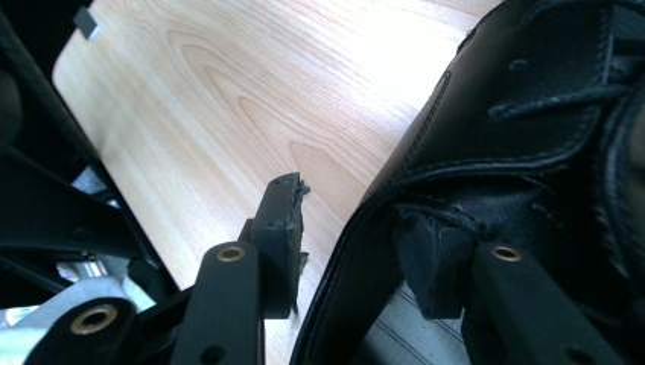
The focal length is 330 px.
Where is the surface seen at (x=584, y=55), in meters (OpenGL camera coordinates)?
(0.061, 0.029, -0.076)

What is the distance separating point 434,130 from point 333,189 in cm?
11.2

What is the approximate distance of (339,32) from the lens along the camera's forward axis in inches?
8.30

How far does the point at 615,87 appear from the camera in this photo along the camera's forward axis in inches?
2.76

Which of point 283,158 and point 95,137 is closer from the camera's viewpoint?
point 283,158

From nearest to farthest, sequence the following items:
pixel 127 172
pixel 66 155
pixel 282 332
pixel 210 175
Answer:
pixel 282 332, pixel 210 175, pixel 127 172, pixel 66 155

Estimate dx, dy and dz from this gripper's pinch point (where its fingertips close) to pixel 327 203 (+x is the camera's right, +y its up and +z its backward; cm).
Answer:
(-0.5, -0.6, -7.9)

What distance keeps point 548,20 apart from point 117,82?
335mm

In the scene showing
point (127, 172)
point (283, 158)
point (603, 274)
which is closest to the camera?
point (603, 274)

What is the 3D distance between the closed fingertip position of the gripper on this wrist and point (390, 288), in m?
0.068

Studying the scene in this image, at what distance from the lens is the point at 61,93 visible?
35.0 cm

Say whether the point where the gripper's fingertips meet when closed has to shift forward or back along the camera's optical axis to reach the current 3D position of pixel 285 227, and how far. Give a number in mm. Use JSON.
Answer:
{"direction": "back", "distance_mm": 35}

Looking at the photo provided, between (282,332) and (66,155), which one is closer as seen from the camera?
(282,332)

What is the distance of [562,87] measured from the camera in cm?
7.4

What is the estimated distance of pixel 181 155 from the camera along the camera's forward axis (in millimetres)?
252

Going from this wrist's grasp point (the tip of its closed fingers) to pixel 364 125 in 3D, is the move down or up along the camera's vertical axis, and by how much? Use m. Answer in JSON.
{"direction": "up", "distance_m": 0.039}

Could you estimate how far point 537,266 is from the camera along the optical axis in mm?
66

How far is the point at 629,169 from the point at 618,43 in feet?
0.106

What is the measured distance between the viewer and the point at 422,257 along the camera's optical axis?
82mm

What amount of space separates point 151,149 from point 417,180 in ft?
0.826

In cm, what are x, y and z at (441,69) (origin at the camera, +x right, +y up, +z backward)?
(6.5, 6.1, -17.8)

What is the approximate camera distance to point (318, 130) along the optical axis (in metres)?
0.204

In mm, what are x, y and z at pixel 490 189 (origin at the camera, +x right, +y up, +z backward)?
(39, -2, -77)

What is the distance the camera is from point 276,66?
228 millimetres

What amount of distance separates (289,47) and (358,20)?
0.050 meters

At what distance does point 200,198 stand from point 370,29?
161 mm

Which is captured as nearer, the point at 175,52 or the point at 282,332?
the point at 282,332
